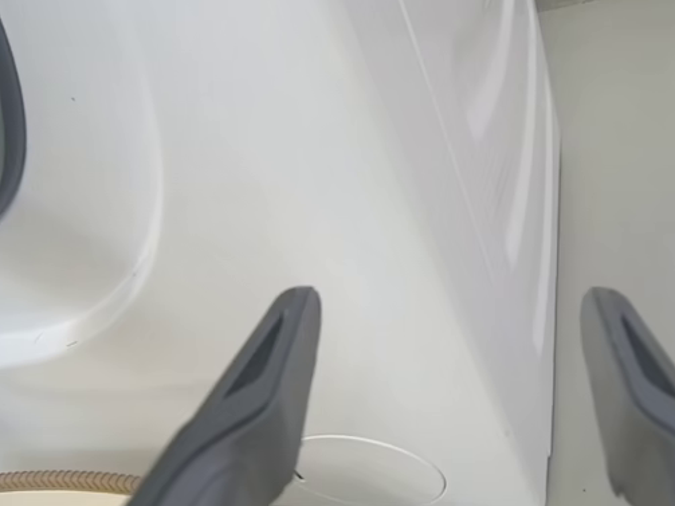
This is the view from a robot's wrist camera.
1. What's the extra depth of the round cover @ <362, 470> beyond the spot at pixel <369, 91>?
Around 18.7 cm.
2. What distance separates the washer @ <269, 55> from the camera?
Around 19.4 cm.
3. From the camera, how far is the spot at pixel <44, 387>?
Around 39.9 cm.
